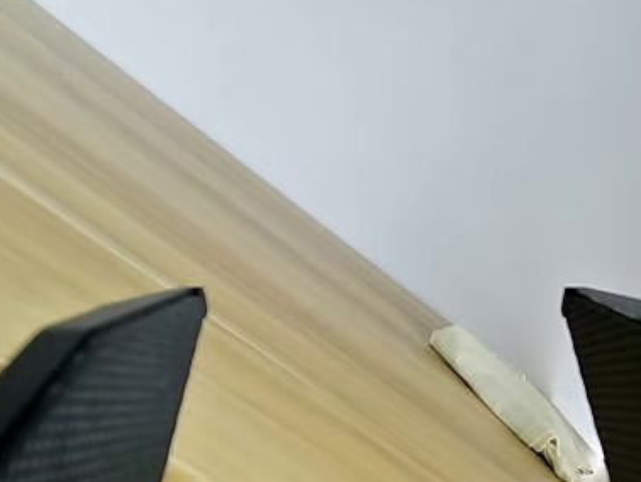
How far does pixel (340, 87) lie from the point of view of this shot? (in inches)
~23.6 inches

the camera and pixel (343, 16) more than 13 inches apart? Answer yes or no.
yes

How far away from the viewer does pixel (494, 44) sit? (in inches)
~23.5 inches

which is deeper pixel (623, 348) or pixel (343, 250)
pixel (343, 250)

